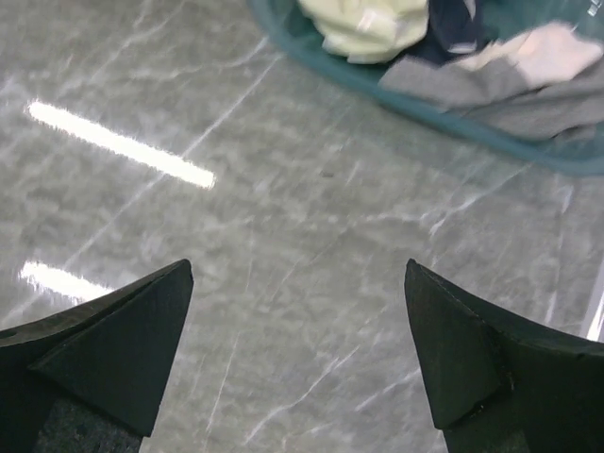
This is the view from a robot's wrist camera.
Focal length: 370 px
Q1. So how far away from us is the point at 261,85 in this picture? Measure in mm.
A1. About 341 mm.

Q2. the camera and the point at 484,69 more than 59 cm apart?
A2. No.

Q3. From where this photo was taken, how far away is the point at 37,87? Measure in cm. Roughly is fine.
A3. About 32 cm.

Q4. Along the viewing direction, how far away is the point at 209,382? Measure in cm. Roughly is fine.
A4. About 32 cm.

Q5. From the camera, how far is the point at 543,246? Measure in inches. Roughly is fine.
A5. About 14 in.

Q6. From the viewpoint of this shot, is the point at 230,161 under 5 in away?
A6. No.

